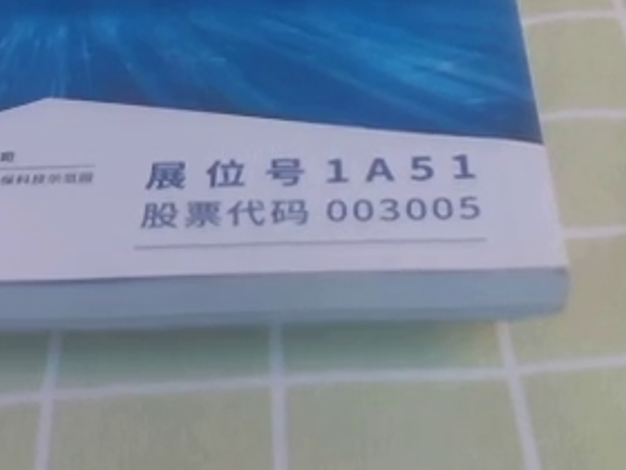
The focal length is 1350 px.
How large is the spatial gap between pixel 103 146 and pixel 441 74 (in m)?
0.076

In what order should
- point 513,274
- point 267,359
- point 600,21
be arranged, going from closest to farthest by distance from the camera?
point 513,274 < point 267,359 < point 600,21

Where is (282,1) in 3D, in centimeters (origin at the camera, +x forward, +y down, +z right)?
(32.1, -5.6, -0.7)

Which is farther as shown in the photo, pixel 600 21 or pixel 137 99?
pixel 600 21

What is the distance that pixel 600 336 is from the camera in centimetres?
28.7

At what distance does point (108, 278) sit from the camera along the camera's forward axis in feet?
0.865

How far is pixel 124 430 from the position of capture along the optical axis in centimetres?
27.3

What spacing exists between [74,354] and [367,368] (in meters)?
0.062

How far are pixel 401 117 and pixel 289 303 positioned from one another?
5.1cm

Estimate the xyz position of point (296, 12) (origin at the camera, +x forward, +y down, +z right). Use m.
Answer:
(0.318, -0.053, -0.004)

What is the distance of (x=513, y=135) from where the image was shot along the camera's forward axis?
0.933 ft

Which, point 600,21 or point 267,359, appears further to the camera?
point 600,21

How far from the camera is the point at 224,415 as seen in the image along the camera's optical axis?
0.275 metres

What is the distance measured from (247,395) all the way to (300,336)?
18mm

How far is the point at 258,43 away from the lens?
1.019 feet

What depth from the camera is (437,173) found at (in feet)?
0.910

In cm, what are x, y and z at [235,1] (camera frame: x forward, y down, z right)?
(32.2, -5.6, -1.8)

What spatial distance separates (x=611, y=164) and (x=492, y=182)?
58mm

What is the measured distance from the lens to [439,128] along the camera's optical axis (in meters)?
0.287

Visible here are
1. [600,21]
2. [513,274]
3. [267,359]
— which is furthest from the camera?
[600,21]

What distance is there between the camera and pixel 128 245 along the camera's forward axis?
269 mm
